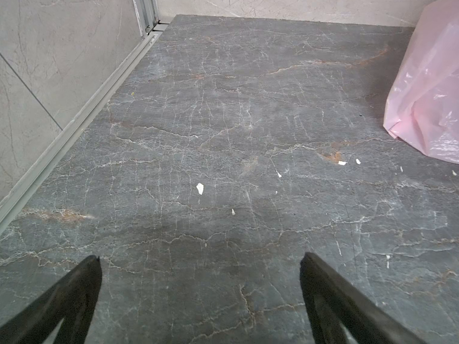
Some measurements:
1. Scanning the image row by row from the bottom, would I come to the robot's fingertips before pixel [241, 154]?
Yes.
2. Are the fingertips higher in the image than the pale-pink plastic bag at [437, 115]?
No.
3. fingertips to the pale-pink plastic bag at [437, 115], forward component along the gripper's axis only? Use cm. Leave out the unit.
10.9
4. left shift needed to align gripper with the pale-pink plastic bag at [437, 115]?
No.
